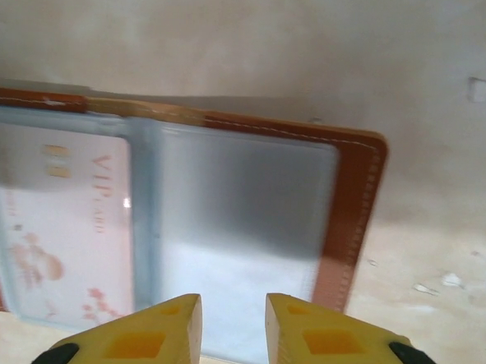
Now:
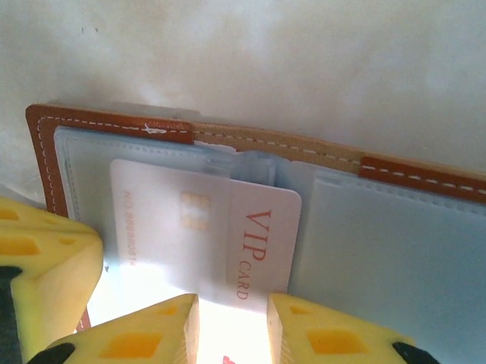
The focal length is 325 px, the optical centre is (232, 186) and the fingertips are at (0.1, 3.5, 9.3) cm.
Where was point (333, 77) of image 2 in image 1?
[184, 61]
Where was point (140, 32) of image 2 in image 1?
[40, 25]
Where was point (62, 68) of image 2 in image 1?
out of view
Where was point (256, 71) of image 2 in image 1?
[129, 56]
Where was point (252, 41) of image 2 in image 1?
[126, 35]
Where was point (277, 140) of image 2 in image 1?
[151, 108]
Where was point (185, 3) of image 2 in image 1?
[74, 5]
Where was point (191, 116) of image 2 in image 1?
[82, 90]
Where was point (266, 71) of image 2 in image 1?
[136, 56]
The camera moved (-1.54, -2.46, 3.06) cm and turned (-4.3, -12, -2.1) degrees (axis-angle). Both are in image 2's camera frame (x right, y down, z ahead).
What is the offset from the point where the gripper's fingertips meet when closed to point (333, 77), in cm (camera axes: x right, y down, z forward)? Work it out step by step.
Same point in image 1: (184, 61)
Lens distortion: small
With the camera's turn undone = (184, 61) rotated by (4.3, 12, 2.1) degrees = (257, 33)
Shift in x = 257 - 333 = -76 px
Pixels from centre = 257 - 232 = 25 px
Depth = (focal length * move right - pixels from centre * move ahead) / shift = (325 * (-1.54) - 25 * 3.06) / (-76) = (-500.5 - 76.5) / (-76) = -577 / (-76) = 7.6 cm
Right of the camera = (x - centre x) * depth / focal length = (333 - 232) * 7.6 / 325 = 2.4 cm
Down from the camera = (y - centre y) * depth / focal length = (77 - 186) * 7.6 / 325 = -2.5 cm
From the fingertips = (right, down, depth) - fingertips = (2.4, -2.5, 7.6) - (0.1, 3.5, 9.3) = (2.3, -6.0, -1.7) cm
Would closing now pinch that exact spot? no
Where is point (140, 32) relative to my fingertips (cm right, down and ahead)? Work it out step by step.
Same point in image 1: (40, 25)
Lens distortion: small
With the camera's turn undone = (40, 25) rotated by (4.3, 12, 2.1) degrees = (123, 5)
Shift in y = 5 - 32 = -27 px
Pixels from centre = 5 - 186 = -181 px
Depth = (focal length * move down - pixels from centre * move ahead) / shift = (325 * (-2.46) - (-181) * 3.06) / (-27) = (-799.5 - (-553.86)) / (-27) = -245.64 / (-27) = 9.1 cm
Right of the camera = (x - centre x) * depth / focal length = (140 - 232) * 9.1 / 325 = -2.6 cm
Down from the camera = (y - centre y) * depth / focal length = (32 - 186) * 9.1 / 325 = -4.3 cm
From the fingertips = (right, down, depth) - fingertips = (-2.6, -4.3, 9.1) - (0.1, 3.5, 9.3) = (-2.7, -7.8, -0.2) cm
Would closing now pinch that exact spot? no
